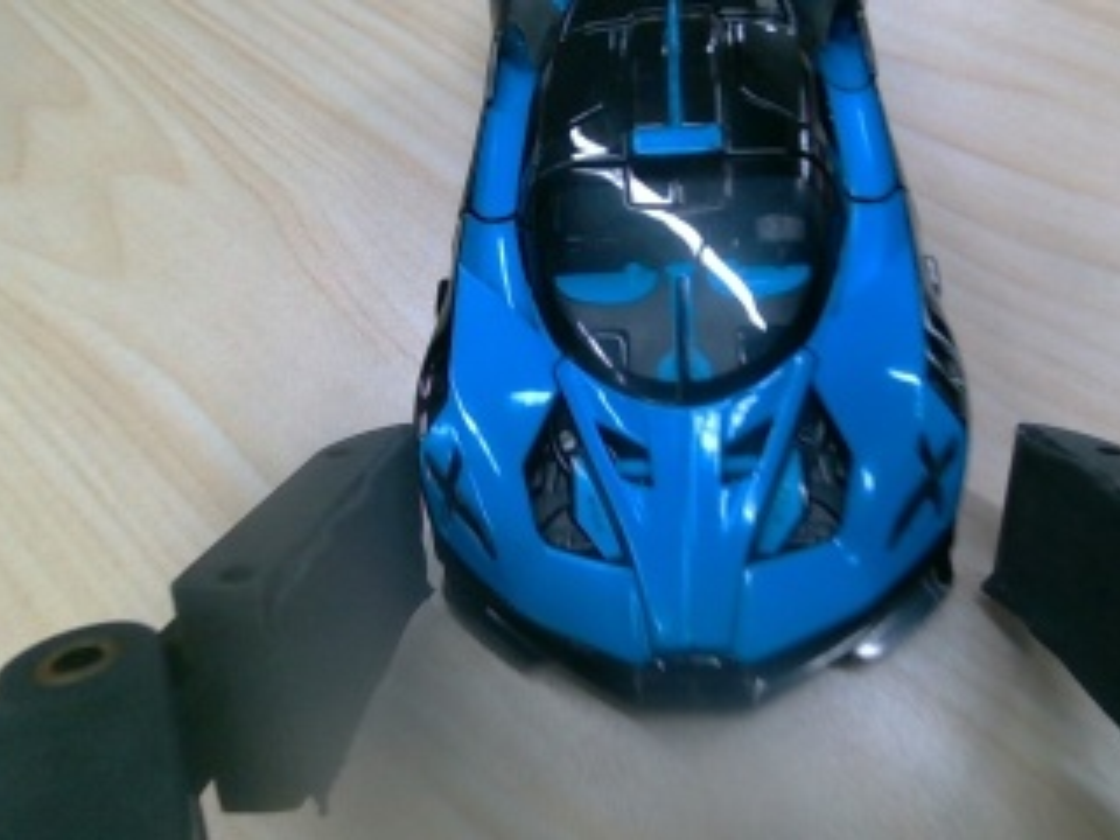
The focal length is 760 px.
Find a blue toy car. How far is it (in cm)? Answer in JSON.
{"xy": [691, 428], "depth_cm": 9.2}
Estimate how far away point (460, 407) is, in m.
0.10
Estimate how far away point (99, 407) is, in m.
0.13
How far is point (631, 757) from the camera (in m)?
0.09
